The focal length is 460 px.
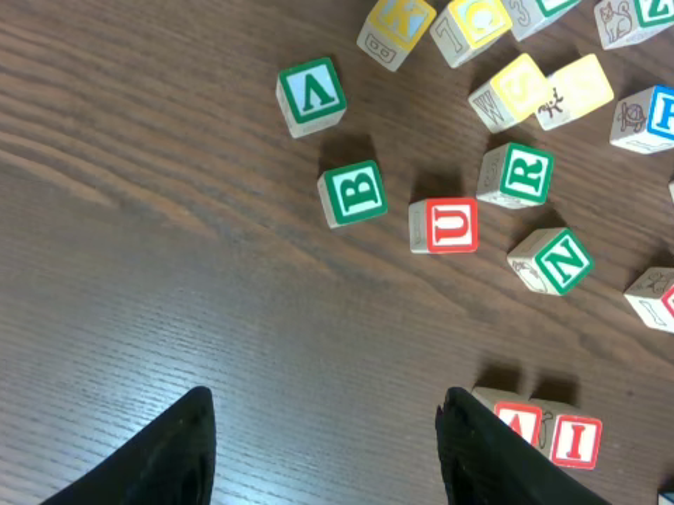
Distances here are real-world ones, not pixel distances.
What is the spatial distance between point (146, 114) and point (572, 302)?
290 millimetres

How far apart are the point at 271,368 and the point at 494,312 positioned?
0.475ft

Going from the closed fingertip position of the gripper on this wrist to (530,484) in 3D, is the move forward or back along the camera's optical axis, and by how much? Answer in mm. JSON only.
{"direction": "back", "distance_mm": 36}

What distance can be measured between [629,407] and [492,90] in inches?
9.05

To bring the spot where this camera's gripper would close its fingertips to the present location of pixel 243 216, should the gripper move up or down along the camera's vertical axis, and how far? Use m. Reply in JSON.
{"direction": "up", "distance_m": 0.055}

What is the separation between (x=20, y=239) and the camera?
9.75 inches

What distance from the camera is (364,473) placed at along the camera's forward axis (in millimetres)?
281

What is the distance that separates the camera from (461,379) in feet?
0.95

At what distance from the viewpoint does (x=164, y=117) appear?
0.853ft

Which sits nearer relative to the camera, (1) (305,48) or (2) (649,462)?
(1) (305,48)

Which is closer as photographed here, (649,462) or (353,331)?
(353,331)

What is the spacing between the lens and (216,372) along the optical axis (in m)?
0.27

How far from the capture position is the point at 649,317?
30.0 cm

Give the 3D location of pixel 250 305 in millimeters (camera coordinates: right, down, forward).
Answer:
(-51, 31, 269)

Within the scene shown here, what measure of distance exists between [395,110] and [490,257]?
0.11 m

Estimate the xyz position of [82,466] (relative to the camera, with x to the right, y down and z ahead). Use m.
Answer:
(-0.146, 0.122, 0.254)

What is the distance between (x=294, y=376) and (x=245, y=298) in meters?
0.06

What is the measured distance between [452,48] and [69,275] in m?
0.26

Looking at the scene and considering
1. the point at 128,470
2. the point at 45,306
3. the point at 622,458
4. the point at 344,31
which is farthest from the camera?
the point at 622,458

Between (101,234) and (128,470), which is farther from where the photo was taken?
(101,234)

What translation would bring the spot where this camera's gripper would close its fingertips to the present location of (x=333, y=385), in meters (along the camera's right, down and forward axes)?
(0.001, 0.047, 0.182)

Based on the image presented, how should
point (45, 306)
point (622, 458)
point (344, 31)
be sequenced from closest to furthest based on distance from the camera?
point (45, 306) → point (344, 31) → point (622, 458)

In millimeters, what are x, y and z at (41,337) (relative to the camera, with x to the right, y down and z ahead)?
(-166, 48, 250)

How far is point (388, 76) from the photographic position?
11.07 inches

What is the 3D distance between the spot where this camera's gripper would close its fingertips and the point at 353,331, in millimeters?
185

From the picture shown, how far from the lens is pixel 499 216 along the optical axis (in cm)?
29.4

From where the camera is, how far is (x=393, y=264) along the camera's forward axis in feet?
0.93
